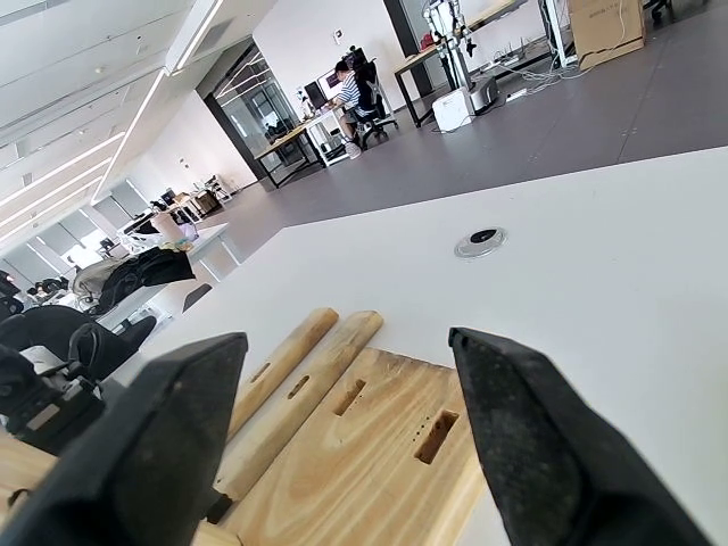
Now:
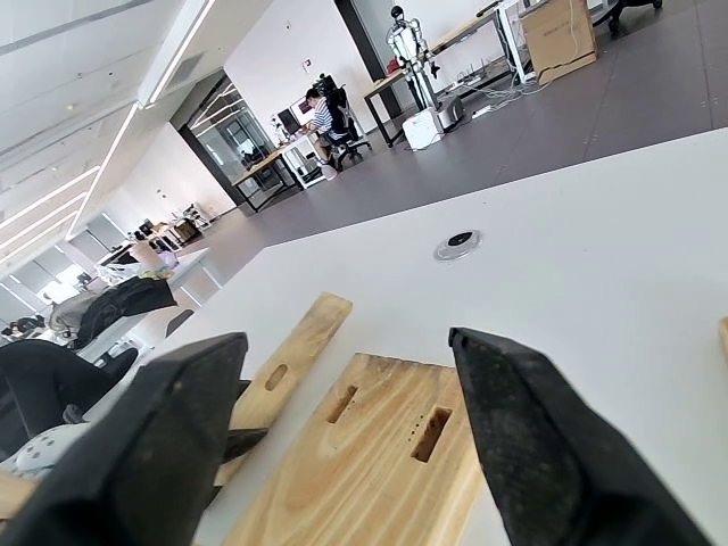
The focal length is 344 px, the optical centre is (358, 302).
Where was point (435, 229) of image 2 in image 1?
[457, 223]
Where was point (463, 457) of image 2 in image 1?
[466, 462]
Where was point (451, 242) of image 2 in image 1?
[473, 239]
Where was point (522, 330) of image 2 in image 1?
[539, 339]
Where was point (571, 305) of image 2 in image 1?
[593, 318]
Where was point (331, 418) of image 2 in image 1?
[338, 410]
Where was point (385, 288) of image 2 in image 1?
[401, 281]
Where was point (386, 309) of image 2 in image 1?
[400, 303]
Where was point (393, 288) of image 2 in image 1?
[409, 282]
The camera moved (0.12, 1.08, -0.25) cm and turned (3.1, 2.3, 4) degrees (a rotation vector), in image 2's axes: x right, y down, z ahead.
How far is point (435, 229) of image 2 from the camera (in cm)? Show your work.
In image 1: (457, 223)
Lens distortion: small
With the camera's turn undone = (457, 223) rotated by (-3.1, -2.3, -4) degrees = (436, 237)
Disparity in y = 237 − 229 = 8 px, too small to triangulate
Depth by eye ≈ 45.1 cm
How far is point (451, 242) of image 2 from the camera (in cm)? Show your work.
In image 1: (473, 239)
Lens distortion: small
With the camera's turn undone = (473, 239) rotated by (-3.1, -2.3, -4) degrees = (453, 251)
Disparity in y = 251 − 242 = 9 px, too small to triangulate
Depth by eye ≈ 40.7 cm
